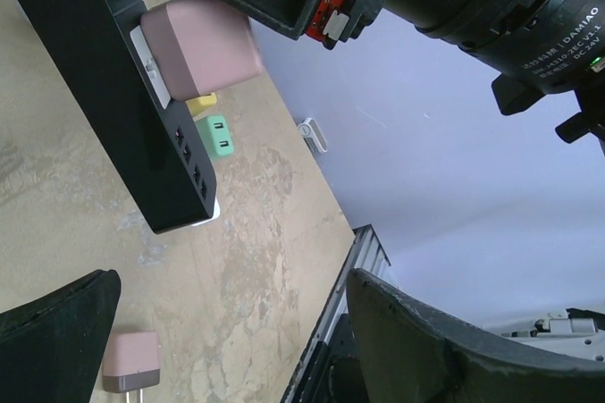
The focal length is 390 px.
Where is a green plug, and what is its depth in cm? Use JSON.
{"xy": [212, 124], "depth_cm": 36.2}
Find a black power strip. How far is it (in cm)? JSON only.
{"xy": [82, 23], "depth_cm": 14.4}
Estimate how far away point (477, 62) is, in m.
0.504
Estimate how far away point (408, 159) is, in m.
0.624
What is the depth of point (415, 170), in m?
0.629
